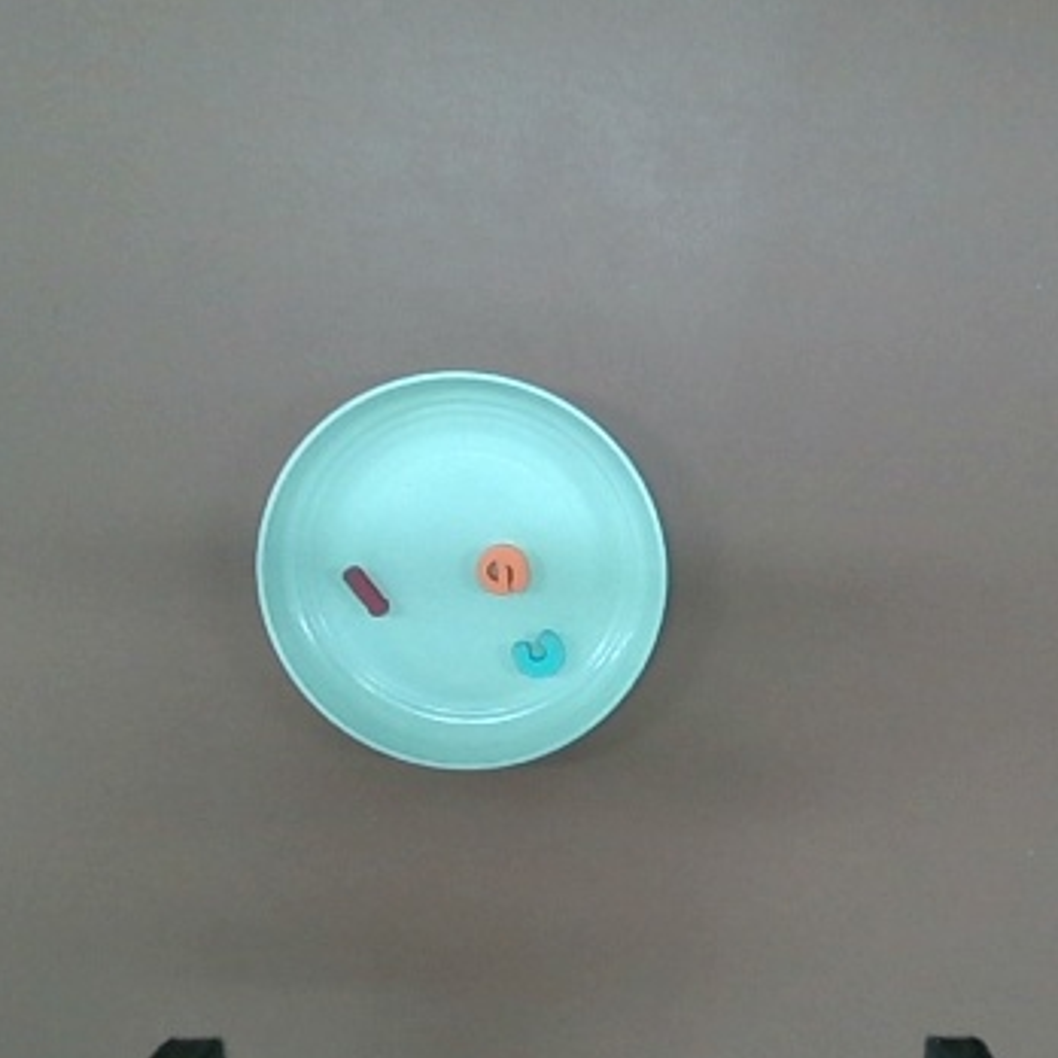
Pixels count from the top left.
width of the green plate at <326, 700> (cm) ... 20
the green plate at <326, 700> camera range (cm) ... 59
